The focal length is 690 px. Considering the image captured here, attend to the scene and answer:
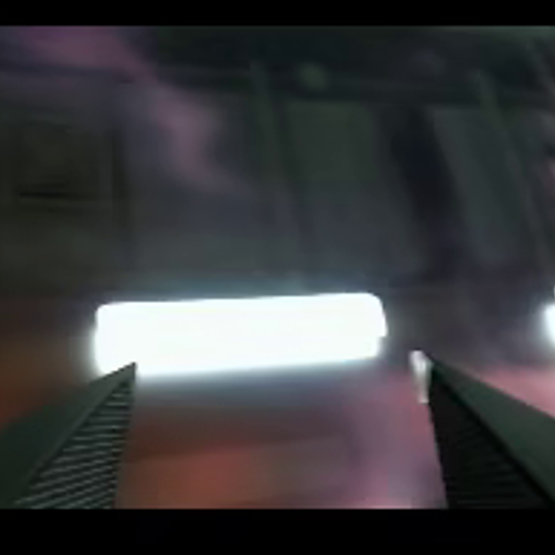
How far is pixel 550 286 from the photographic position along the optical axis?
1.791ft

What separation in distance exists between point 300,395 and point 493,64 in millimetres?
353

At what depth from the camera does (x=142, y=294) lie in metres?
0.424

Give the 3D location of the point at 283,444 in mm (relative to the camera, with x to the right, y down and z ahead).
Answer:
(4, 103, 428)

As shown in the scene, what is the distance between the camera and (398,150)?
0.535 metres

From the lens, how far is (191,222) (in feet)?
1.476

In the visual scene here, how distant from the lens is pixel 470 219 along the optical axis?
537 mm

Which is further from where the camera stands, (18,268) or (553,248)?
(553,248)

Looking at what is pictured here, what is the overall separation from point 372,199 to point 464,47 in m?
0.189

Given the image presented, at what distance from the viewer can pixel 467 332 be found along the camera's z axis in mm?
503

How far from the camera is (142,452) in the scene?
1.300 feet

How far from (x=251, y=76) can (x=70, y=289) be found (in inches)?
8.22

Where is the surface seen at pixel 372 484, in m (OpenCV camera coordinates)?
(0.060, 0.132, 0.440)

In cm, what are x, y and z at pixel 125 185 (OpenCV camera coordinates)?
(-9.7, -5.9, 44.2)

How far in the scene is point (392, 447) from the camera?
1.486 feet

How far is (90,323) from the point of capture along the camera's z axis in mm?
408

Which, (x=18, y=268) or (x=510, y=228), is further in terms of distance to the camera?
(x=510, y=228)

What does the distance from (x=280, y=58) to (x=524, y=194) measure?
227 millimetres

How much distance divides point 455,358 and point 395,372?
5.2 centimetres

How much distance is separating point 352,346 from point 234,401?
3.62 inches
